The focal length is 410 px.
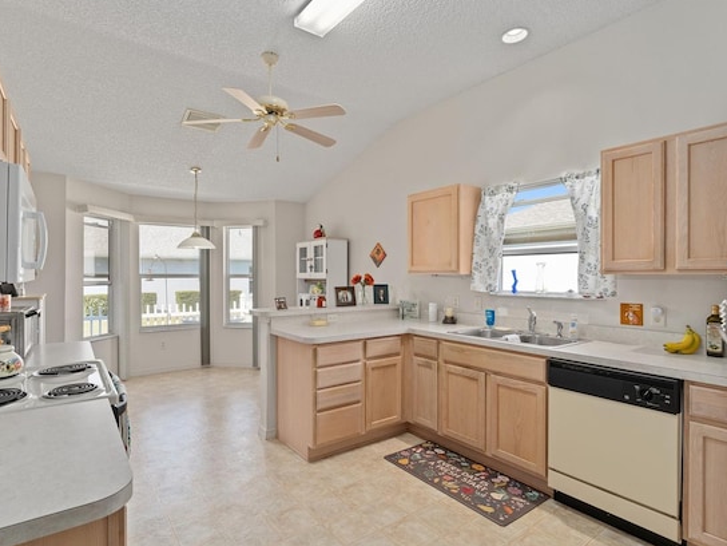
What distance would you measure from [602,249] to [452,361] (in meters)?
1.32

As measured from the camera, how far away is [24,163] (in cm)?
281

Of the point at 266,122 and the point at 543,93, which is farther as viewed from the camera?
the point at 543,93

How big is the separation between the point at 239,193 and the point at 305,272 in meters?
1.47

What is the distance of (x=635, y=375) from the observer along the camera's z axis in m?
2.30

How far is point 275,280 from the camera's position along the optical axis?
20.0 feet

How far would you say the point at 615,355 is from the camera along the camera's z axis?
8.17ft

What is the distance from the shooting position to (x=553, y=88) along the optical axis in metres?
3.37

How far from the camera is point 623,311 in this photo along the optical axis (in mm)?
2974

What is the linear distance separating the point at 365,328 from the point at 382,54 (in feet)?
7.39

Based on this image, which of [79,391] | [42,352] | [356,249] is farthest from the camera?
[356,249]

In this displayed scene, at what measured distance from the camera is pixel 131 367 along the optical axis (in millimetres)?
5535

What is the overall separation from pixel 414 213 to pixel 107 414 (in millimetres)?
3255

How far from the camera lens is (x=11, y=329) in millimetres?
2074

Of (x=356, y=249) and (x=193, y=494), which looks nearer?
(x=193, y=494)

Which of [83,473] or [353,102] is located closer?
[83,473]

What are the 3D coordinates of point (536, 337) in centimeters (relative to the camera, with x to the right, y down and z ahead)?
(134, 51, 327)

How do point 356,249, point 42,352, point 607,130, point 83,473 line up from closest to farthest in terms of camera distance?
point 83,473, point 42,352, point 607,130, point 356,249

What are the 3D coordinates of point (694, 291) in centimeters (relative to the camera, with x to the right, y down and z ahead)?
(206, 11, 268)

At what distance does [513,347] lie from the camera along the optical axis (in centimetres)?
287

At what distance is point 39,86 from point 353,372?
342cm

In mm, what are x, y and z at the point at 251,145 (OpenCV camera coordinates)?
(-915, -1039, 3298)

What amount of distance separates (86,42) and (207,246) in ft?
7.47
